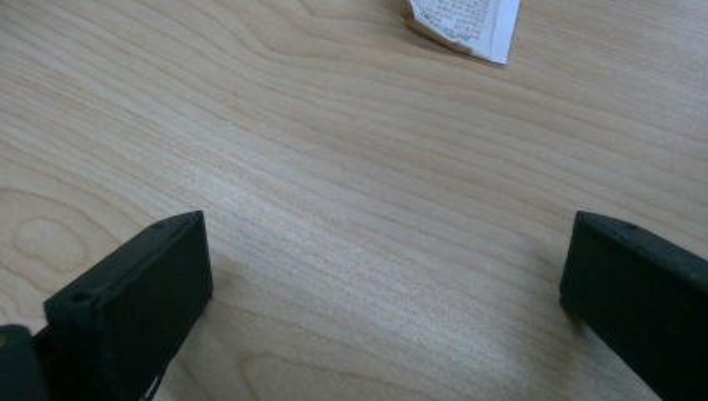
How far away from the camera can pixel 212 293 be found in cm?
9.7

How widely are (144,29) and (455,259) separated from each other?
0.477 feet

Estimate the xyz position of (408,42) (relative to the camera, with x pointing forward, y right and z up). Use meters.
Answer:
(0.138, 0.021, 0.060)

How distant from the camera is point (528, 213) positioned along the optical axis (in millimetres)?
106

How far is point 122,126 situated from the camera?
0.398 feet

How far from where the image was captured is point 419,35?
0.457ft

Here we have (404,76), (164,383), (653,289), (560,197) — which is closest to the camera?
(653,289)

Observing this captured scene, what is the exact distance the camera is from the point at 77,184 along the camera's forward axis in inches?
4.39

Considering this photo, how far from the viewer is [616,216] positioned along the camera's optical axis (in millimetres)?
106

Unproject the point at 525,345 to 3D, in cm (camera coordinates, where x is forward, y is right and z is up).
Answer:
(9.0, 4.3, -3.6)

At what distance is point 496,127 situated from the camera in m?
0.120

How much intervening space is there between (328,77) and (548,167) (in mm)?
80

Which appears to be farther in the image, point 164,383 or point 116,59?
point 116,59

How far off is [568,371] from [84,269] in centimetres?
12.9

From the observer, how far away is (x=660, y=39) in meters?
0.138

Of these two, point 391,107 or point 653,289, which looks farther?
point 391,107

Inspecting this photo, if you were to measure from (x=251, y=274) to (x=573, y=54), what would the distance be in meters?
0.138
